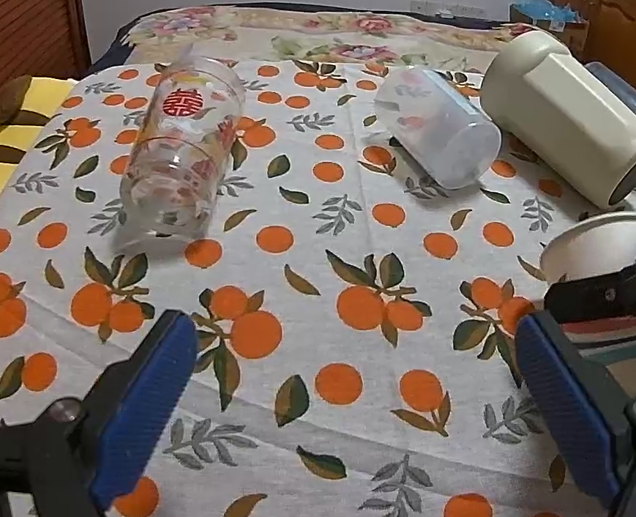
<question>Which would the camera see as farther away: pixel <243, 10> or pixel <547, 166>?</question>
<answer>pixel <243, 10></answer>
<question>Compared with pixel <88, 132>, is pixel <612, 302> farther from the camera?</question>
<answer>No</answer>
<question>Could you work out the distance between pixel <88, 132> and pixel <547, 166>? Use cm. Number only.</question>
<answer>37</answer>
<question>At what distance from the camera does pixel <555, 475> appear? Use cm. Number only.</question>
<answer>17</answer>
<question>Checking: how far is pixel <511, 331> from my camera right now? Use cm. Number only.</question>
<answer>22</answer>
